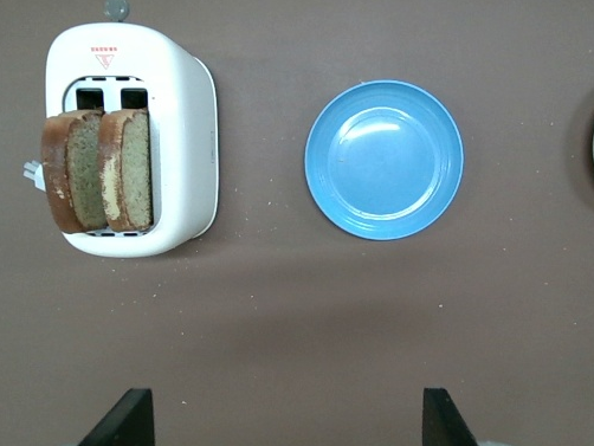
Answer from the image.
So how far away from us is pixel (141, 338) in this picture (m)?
Looks like 0.635 m.
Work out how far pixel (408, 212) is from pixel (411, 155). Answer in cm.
They're about 7.3 cm apart.
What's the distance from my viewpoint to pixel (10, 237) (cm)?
Approximately 62.1 cm.
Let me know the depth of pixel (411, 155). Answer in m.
Maybe 0.582 m.
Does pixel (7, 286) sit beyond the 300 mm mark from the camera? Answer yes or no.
Yes.
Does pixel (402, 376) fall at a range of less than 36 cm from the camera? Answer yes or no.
No.
